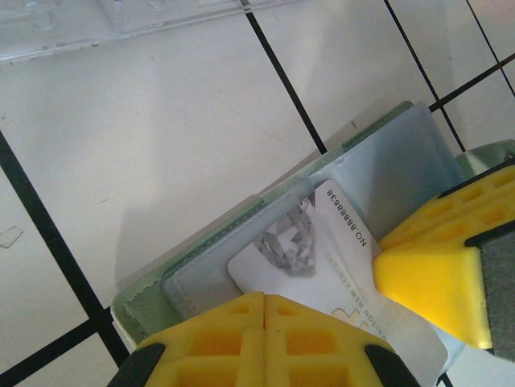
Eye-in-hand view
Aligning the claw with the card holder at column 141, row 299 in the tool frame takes 1.3 inches left and 0.3 inches up.
